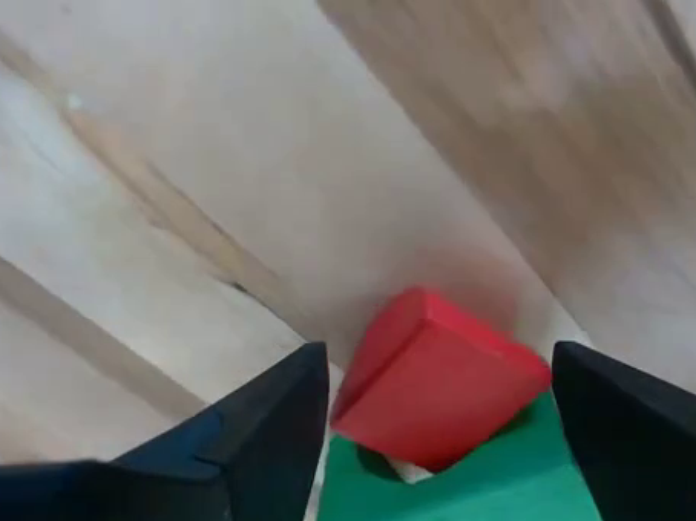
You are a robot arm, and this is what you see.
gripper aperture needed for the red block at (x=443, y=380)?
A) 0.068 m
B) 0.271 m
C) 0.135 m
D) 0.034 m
D
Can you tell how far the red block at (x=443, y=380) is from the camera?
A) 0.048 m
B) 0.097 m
B
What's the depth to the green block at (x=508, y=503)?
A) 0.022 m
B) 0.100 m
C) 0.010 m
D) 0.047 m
B
